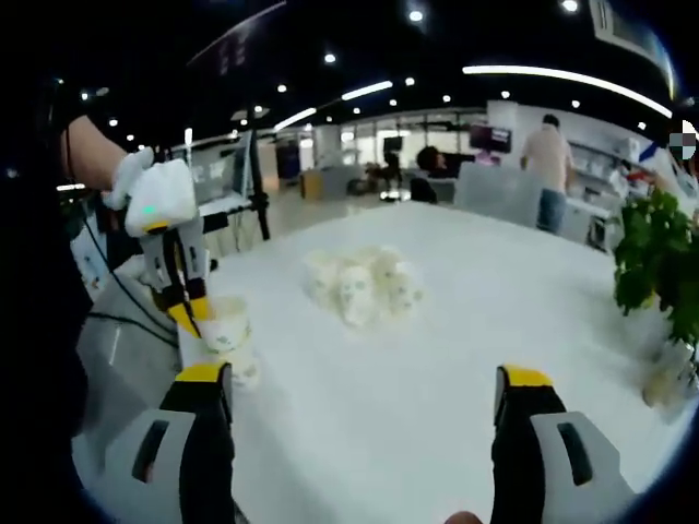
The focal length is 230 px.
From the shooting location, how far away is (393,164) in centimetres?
479.4

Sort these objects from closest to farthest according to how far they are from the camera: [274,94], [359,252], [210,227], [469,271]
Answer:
1. [210,227]
2. [359,252]
3. [469,271]
4. [274,94]

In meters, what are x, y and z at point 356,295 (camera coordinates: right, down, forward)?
(-0.008, 0.046, 0.364)

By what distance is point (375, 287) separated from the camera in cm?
38.2

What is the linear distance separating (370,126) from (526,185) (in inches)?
211.51

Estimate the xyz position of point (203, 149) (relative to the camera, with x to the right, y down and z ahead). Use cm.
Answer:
(-390.6, -289.3, 420.9)

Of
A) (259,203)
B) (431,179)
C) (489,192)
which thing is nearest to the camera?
(259,203)

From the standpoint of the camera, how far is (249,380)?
9.73 inches

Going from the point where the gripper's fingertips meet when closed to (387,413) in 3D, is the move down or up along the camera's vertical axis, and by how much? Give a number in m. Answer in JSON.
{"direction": "down", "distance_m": 0.114}

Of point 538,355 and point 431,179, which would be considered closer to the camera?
point 538,355

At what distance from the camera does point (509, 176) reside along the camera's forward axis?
87.7 cm

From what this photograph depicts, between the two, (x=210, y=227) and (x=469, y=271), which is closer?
(x=210, y=227)

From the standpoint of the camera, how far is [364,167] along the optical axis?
5038mm

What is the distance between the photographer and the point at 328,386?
26.6 centimetres

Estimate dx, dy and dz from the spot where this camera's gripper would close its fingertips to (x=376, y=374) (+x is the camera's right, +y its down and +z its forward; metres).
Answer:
(0.008, 0.089, 0.154)

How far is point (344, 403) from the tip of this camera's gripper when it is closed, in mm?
162

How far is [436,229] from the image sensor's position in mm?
812

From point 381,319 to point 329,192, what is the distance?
505.9 cm

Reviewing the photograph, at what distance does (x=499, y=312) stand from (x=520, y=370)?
13.29 inches

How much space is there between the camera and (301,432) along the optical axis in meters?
0.204

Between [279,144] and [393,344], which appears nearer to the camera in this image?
[393,344]

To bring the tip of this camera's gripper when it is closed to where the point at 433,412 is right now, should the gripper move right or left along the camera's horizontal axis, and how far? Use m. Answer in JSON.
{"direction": "right", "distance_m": 0.071}

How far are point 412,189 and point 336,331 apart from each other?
15.226ft

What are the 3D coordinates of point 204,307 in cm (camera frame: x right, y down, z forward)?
(-17.4, 4.6, 21.2)

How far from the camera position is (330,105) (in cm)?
461.7

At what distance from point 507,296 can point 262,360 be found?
18.50 inches

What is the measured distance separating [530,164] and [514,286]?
196.9 centimetres
